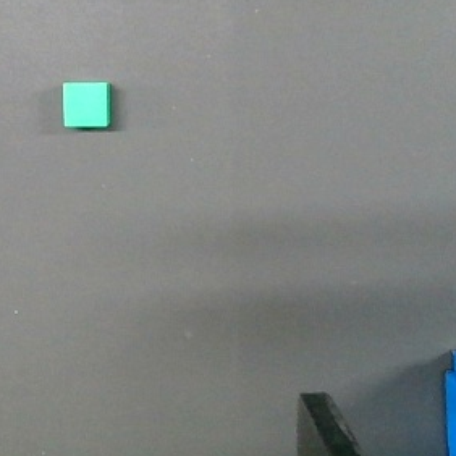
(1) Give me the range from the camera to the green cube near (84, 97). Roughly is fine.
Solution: It's about 52 centimetres away.
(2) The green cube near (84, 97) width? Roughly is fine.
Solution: 4 centimetres or so.
